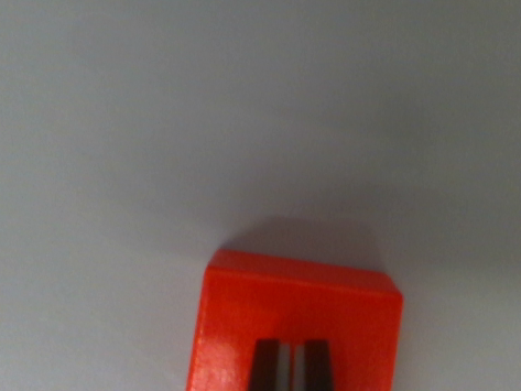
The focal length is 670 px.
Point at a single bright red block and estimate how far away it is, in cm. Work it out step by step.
Pixel: (295, 319)
Endpoints: (199, 319), (396, 344)
Apparent size = √((396 − 199)² + (344 − 319)²) = 199 px
Actual size ≈ 4.3 cm
Depth = focal length × actual size ÷ apparent size = 670 × 4.3 ÷ 199 = 14.5 cm
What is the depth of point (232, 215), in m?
0.165
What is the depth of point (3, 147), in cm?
16.4
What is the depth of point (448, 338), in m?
0.167
